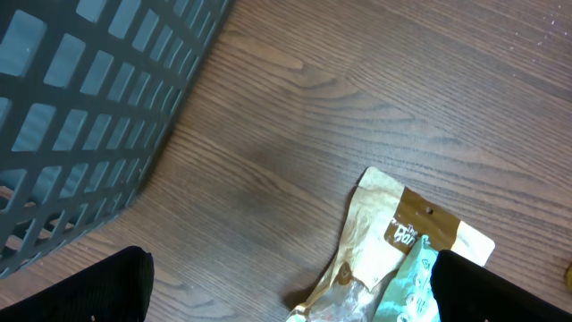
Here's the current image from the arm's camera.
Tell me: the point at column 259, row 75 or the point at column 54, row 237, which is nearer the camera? That would be the point at column 54, row 237.
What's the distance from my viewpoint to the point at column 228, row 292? Approximately 33.1 cm.
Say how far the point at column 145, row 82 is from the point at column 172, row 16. Best guess: 5.3 cm.
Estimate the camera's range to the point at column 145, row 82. 21.8 cm from the camera.
